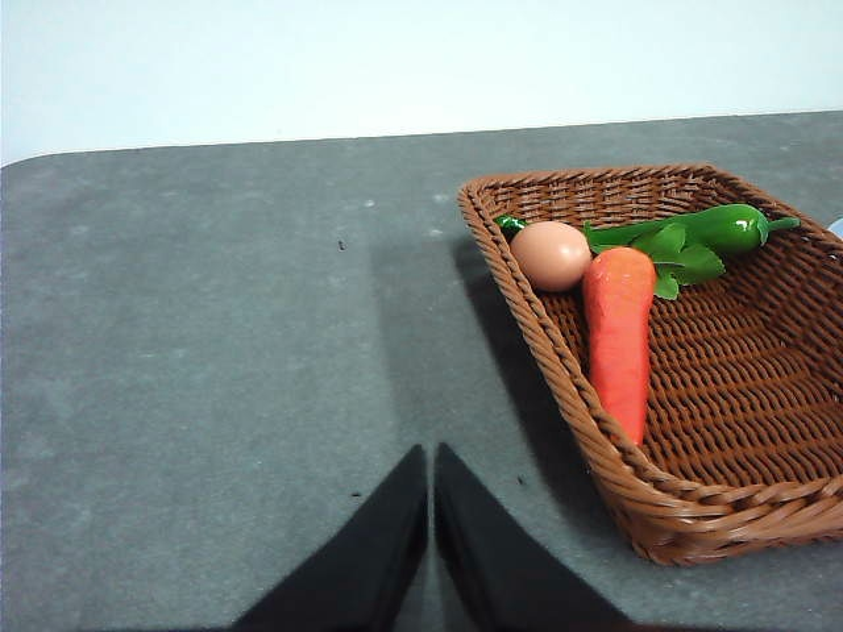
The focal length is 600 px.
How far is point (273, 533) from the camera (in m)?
0.248
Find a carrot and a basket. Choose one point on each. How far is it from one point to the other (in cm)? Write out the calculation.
Carrot: at (619, 282), depth: about 32.0 cm
Basket: at (735, 470), depth: about 25.8 cm
Offset across the image: about 9.0 cm
Depth offset = 32.0 - 25.8 = 6.2 cm
Straight-line distance = sqrt(offset across the image^2 + depth offset^2) = sqrt(9.0^2 + 6.2^2) = 10.9 cm
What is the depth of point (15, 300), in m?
0.403
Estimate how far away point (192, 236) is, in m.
0.486
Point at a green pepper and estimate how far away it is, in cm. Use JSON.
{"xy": [730, 229], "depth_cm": 36.0}
